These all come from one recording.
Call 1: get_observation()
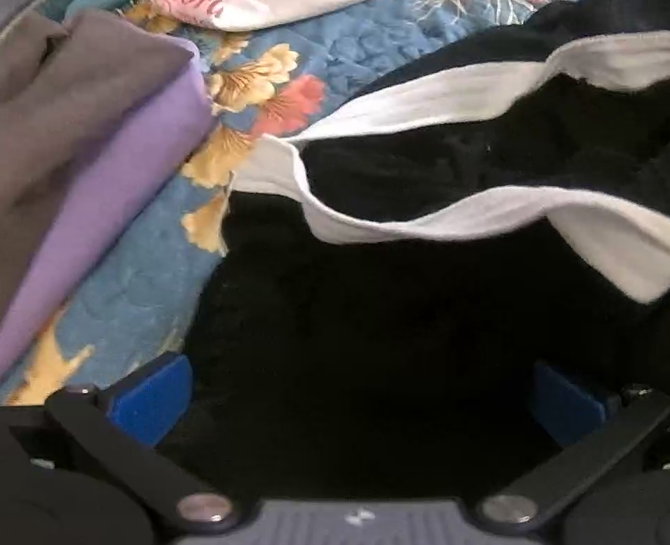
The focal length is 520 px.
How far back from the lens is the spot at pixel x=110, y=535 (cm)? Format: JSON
{"value_cm": 5.5}
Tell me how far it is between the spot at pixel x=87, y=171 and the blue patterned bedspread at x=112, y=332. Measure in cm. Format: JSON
{"value_cm": 8.1}
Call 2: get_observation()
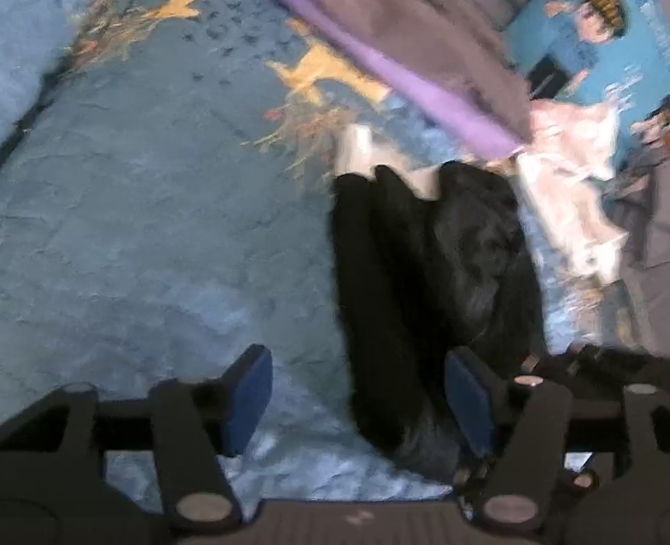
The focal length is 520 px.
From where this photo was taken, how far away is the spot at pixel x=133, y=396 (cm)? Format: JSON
{"value_cm": 22.8}
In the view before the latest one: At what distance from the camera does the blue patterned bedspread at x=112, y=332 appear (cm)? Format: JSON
{"value_cm": 23.5}
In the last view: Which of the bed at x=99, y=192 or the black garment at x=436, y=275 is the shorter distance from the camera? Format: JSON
{"value": "bed"}
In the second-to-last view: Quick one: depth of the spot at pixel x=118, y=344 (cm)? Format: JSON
{"value_cm": 23.0}
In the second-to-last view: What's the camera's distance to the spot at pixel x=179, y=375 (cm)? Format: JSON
{"value_cm": 12.6}
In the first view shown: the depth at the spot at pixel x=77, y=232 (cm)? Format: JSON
{"value_cm": 24.7}
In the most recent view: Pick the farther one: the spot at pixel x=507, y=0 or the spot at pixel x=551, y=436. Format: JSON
{"value": "spot at pixel x=507, y=0"}
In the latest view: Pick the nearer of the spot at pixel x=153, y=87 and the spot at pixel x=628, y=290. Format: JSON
{"value": "spot at pixel x=153, y=87"}
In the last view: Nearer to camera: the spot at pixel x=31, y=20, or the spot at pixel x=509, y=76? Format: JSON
{"value": "spot at pixel x=31, y=20"}
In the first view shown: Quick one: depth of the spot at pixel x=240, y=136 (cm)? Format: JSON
{"value_cm": 27.3}
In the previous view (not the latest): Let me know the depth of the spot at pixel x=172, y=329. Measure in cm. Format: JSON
{"value_cm": 22.5}
